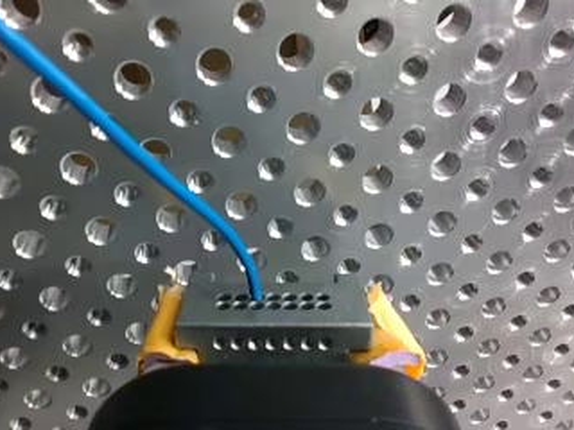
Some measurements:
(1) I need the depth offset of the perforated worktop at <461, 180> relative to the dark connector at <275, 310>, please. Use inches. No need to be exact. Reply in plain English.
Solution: The distance from the camera to the perforated worktop at <461, 180> minus the distance to the dark connector at <275, 310> comes out to 2 inches.
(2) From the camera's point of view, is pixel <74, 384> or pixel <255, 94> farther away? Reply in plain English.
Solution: Between pixel <255, 94> and pixel <74, 384>, the object deeper in the scene is pixel <74, 384>.
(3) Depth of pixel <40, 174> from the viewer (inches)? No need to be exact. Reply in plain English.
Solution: The distance between the camera and pixel <40, 174> comes out to 5 inches.
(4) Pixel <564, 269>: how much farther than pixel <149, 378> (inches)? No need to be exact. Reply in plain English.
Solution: The camera's distance to pixel <564, 269> is greater than its distance to pixel <149, 378> by 4 inches.
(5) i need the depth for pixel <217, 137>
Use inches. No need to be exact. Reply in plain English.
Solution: The photo places pixel <217, 137> at a depth of 6 inches.
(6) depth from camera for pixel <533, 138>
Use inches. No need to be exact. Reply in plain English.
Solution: The camera sees pixel <533, 138> at a depth of 6 inches.
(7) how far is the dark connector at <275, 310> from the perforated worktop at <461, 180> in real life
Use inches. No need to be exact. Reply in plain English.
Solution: Straight-line distance, the perforated worktop at <461, 180> to the dark connector at <275, 310>: 3 inches.
